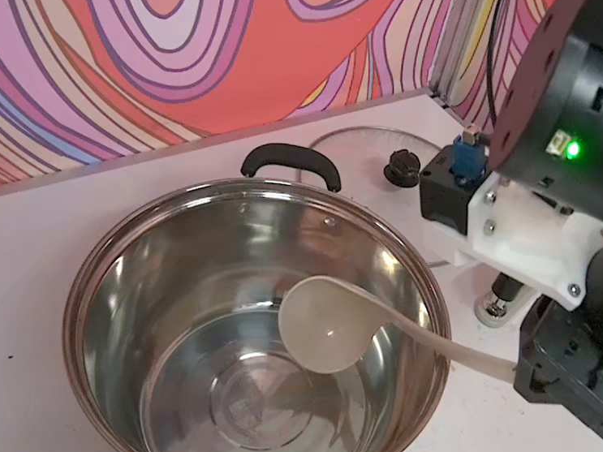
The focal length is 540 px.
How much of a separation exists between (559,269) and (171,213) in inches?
12.08

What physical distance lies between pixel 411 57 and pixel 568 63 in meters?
0.776

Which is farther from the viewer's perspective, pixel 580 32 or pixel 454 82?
pixel 454 82

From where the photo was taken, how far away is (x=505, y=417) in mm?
479

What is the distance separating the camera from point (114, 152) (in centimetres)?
68.9

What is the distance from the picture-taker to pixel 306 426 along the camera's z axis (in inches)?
17.99

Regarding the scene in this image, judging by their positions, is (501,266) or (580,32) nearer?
(580,32)

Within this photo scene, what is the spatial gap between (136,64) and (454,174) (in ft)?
1.572

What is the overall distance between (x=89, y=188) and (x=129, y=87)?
0.114 metres

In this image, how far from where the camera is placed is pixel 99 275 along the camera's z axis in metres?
0.402

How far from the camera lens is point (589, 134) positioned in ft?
0.471

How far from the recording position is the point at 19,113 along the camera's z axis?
0.609m

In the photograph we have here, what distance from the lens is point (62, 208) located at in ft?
1.982

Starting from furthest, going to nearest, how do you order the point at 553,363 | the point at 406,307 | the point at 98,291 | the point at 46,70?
the point at 46,70 → the point at 406,307 → the point at 98,291 → the point at 553,363

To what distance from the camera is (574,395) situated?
0.213 meters

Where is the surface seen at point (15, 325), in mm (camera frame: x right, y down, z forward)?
(-228, 80, 501)

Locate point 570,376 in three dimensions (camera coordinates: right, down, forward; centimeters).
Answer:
(11.4, 6.0, 21.0)

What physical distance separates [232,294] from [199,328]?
0.129 feet

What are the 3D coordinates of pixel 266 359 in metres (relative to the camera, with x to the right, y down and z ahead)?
(-0.027, 0.113, 0.498)

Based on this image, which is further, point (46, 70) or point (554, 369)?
point (46, 70)

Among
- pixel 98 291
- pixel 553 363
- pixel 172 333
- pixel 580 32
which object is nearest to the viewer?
pixel 580 32

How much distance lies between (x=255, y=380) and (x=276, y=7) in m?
0.429

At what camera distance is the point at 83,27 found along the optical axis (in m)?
0.596
